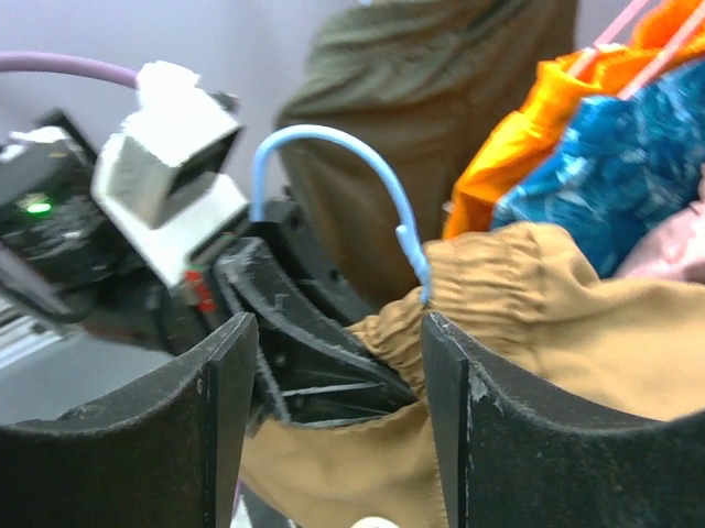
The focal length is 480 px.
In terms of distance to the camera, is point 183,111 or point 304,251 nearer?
point 183,111

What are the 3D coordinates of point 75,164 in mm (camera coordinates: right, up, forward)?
(-122, 44, 208)

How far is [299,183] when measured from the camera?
0.491 metres

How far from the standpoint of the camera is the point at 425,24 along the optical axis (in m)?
0.435

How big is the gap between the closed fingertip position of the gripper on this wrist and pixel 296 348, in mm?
69

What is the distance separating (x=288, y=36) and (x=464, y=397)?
2.229ft

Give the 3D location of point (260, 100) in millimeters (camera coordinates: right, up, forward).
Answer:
(-139, 246, 719)

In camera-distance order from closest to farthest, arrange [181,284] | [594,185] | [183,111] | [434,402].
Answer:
[434,402] < [183,111] < [181,284] < [594,185]

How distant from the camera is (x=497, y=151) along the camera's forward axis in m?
0.368

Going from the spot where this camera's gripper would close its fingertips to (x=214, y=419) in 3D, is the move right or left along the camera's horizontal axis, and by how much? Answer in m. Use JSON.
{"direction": "left", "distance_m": 0.024}

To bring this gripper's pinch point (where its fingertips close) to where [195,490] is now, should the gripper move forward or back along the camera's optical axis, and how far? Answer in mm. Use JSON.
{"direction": "back", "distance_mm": 64}

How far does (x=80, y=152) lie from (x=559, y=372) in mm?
236

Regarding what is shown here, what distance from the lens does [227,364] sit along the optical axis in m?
0.108

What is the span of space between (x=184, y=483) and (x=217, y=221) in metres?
0.144

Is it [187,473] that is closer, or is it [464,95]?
[187,473]

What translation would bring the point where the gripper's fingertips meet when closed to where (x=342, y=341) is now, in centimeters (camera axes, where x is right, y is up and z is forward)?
(0.0, -1.7, 6.1)

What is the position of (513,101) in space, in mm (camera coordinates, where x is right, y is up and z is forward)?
(202, 203, 604)

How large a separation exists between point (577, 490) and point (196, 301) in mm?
168

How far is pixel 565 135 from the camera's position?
1.121 ft

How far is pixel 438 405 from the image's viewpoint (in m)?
0.121

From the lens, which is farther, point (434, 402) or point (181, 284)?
point (181, 284)

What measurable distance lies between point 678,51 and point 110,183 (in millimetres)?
409

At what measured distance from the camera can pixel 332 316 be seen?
0.222 meters

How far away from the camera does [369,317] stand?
22.0 centimetres

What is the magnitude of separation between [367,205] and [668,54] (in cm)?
30.7

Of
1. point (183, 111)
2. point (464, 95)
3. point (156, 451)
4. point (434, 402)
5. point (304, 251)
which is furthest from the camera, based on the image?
point (464, 95)

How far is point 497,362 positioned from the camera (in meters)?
0.101
